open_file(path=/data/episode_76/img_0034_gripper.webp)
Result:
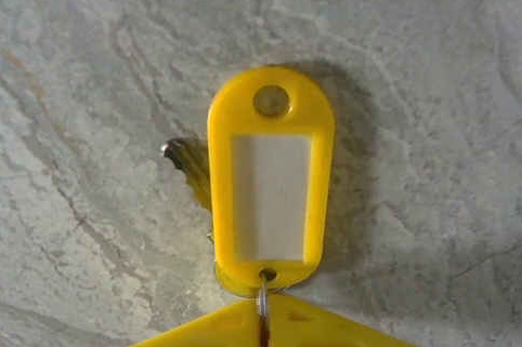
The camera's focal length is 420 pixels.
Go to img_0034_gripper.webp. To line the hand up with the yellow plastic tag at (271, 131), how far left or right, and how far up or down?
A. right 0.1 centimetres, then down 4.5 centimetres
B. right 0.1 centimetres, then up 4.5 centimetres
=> B.
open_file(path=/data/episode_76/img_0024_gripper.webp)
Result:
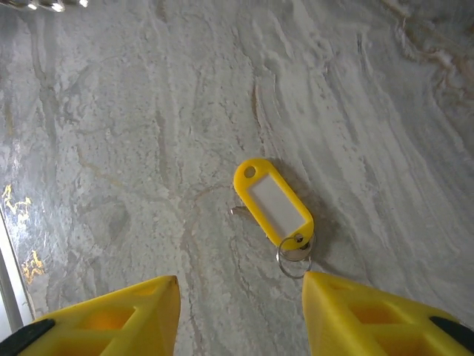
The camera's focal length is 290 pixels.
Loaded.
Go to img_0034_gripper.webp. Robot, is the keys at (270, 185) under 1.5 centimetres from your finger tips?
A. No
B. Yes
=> A.
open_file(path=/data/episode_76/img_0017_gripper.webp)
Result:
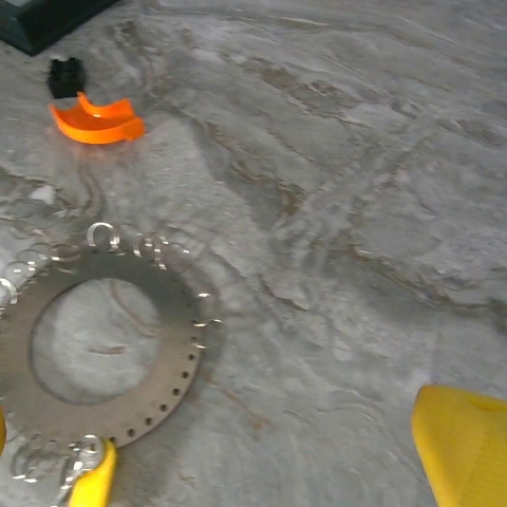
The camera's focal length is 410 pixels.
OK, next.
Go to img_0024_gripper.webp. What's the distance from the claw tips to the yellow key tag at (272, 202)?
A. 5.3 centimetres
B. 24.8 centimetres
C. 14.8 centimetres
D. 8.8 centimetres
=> A.
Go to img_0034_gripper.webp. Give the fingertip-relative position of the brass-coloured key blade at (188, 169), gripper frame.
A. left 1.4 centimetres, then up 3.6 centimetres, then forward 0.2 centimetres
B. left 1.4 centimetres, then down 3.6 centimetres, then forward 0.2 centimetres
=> A.
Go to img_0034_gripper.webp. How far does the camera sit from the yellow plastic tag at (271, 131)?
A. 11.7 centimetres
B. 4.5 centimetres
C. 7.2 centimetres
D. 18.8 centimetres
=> C.
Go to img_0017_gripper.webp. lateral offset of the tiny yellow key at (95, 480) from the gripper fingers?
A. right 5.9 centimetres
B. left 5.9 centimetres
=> B.
